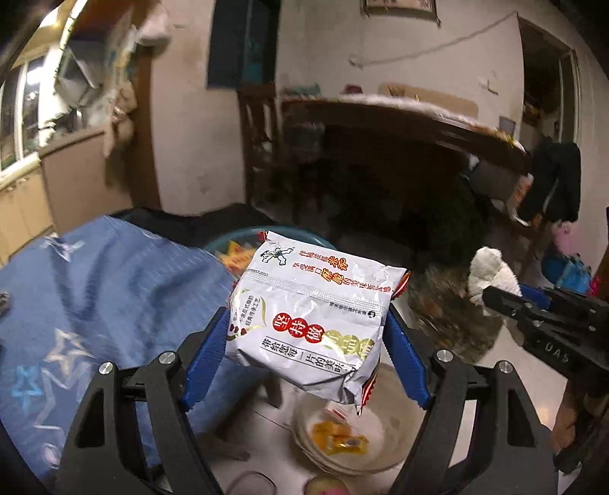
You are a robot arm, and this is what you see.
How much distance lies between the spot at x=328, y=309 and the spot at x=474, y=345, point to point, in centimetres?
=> I'd say 79.2 cm.
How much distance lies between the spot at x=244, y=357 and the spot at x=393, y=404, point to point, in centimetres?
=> I'd say 51.8 cm.
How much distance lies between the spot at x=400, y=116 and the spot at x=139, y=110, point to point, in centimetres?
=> I'd say 107.8 cm.
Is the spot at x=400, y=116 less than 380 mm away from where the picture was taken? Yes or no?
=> No
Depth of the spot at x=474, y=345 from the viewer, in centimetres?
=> Close to 59.3 cm.
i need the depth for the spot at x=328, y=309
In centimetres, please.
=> That's 10.8 cm.
